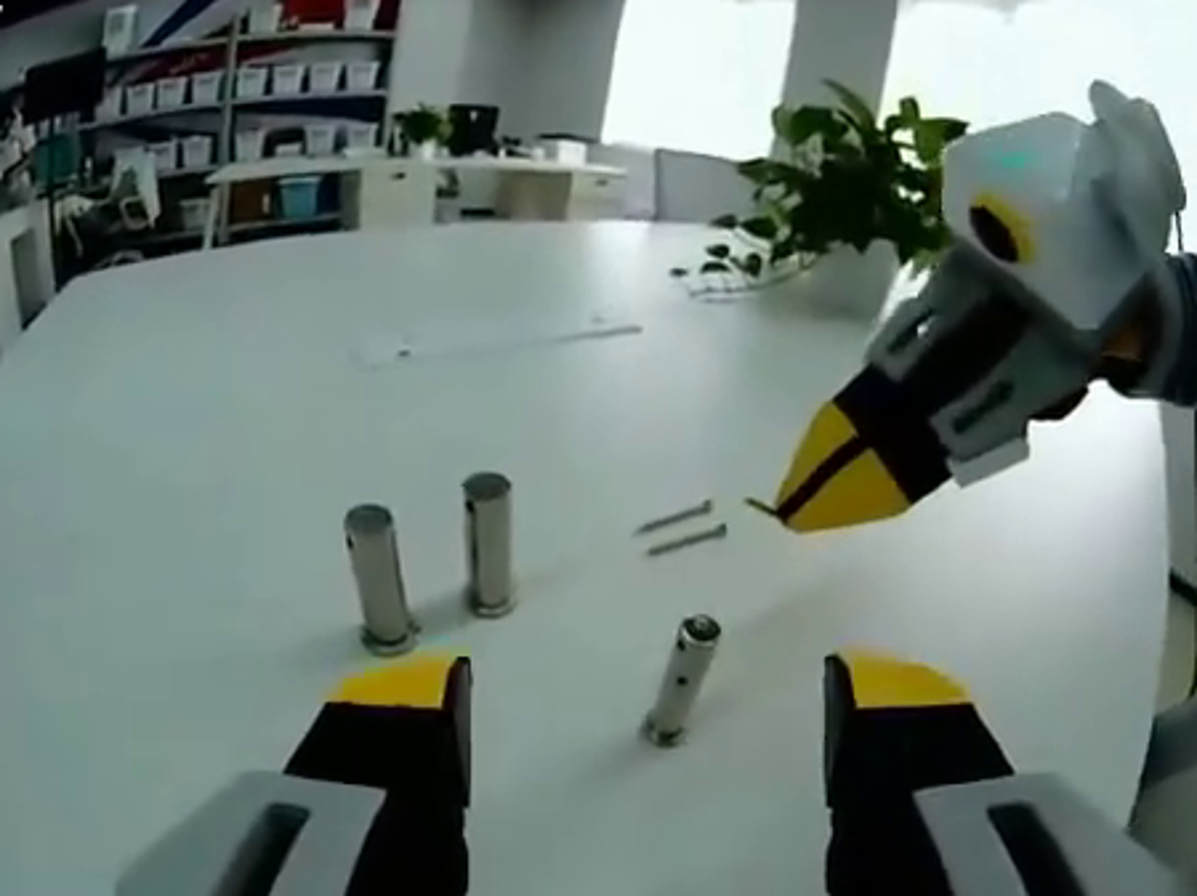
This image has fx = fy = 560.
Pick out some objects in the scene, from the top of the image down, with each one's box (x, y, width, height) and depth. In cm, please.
white storage bin: [343, 61, 37, 29], 388.7 cm
white storage bin: [309, 61, 34, 32], 370.2 cm
white storage bin: [271, 64, 35, 32], 350.5 cm
green potted plant: [697, 80, 271, 231], 73.5 cm
green potted plant: [394, 104, 56, 53], 284.4 cm
white storage bin: [303, 122, 35, 35], 396.9 cm
white storage bin: [234, 130, 32, 32], 360.8 cm
white storage bin: [181, 136, 32, 32], 333.8 cm
white desk: [205, 154, 423, 93], 243.6 cm
silver metal cylinder: [463, 473, 53, 144], 21.1 cm
silver metal cylinder: [343, 505, 75, 152], 20.2 cm
silver metal cylinder: [641, 614, 80, 133], 16.5 cm

